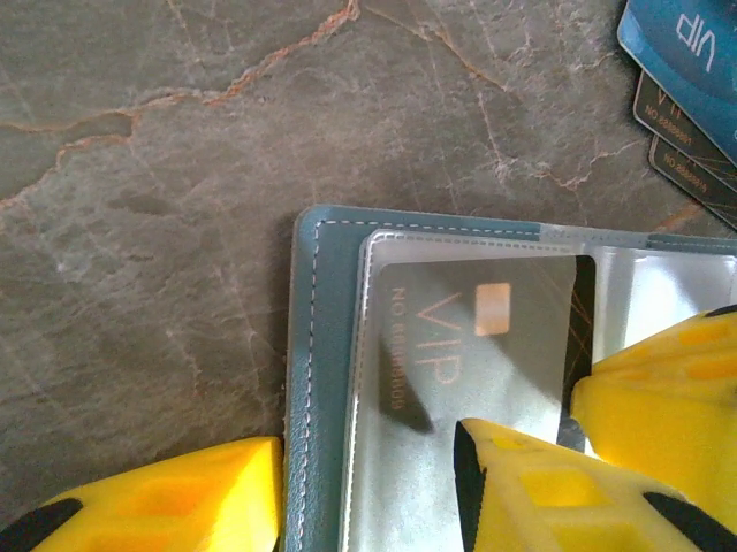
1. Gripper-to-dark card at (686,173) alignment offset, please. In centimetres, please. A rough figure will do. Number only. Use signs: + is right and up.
10, 4
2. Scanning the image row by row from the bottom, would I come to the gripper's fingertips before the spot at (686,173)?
yes
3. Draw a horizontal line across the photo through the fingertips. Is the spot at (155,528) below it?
yes
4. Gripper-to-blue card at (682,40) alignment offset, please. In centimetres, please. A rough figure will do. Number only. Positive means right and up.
10, 8
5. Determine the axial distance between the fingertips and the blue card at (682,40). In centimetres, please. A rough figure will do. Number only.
9
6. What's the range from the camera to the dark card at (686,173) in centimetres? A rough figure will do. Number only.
15
